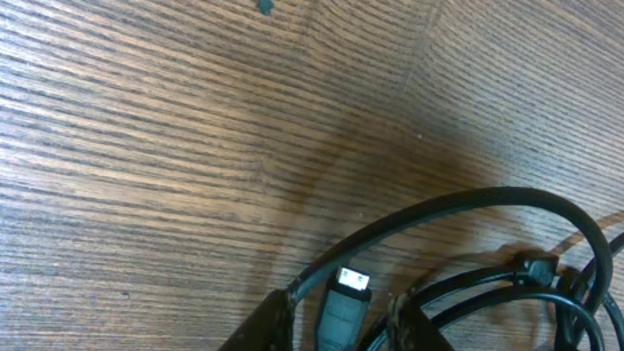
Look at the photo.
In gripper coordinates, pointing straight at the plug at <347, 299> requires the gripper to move down.
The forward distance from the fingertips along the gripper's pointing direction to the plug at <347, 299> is 4 centimeters.
